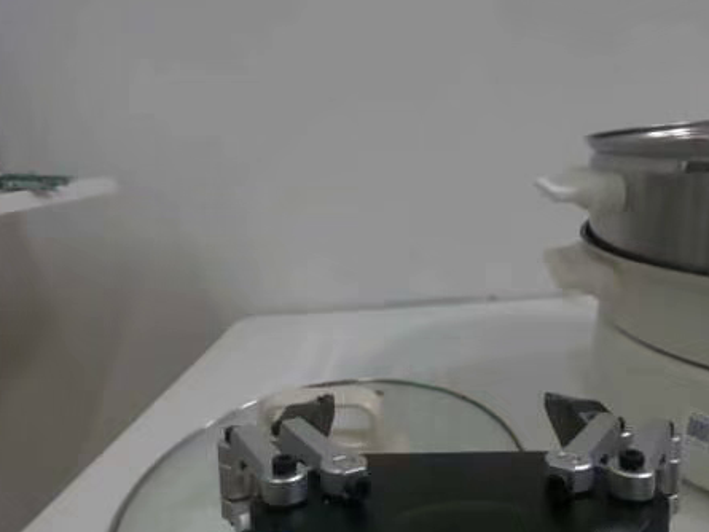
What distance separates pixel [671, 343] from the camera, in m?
0.294
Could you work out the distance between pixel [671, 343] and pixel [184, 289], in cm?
64.4
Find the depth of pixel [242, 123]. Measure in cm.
69.3
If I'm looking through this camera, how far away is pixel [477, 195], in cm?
66.6
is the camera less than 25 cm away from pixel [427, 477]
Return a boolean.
True
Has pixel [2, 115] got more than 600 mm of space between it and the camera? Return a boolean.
True
